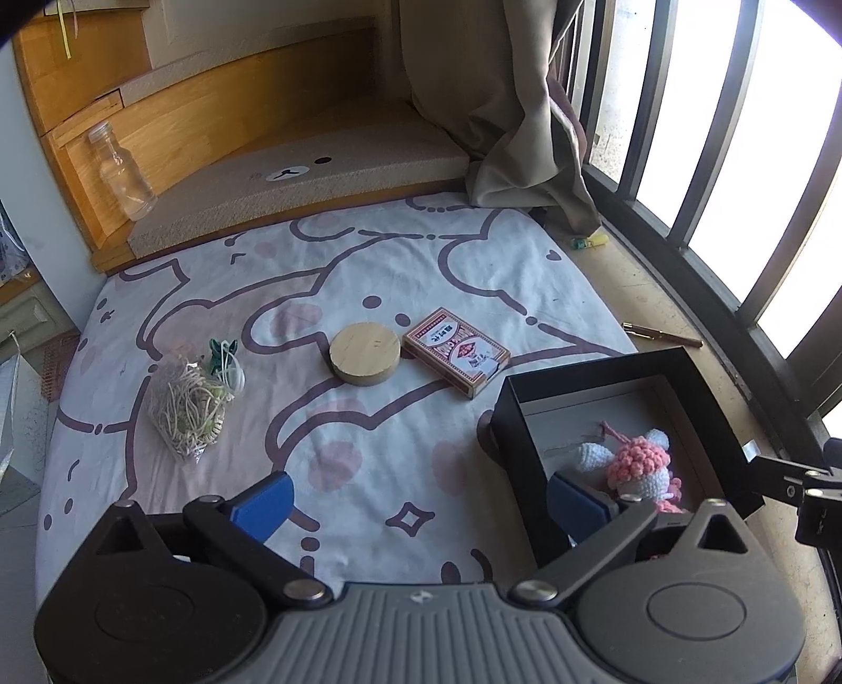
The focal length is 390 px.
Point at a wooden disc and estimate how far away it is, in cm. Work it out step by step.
Position in the image: (363, 350)
Edges: (330, 354), (399, 354)
Apparent span = 399 - 330 = 69 px
Real span ≈ 6.5 cm
Distance from the camera = focal length · real span / apparent span = 390 · 6.5 / 69 = 36.7 cm
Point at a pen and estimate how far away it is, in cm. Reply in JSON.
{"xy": [638, 331], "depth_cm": 47.2}
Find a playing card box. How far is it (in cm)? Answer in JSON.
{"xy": [457, 350], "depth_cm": 36.0}
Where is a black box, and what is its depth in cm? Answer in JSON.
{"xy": [638, 393], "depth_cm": 34.8}
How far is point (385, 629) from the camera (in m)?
0.05
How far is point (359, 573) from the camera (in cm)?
26.1
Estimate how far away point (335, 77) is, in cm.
70.3
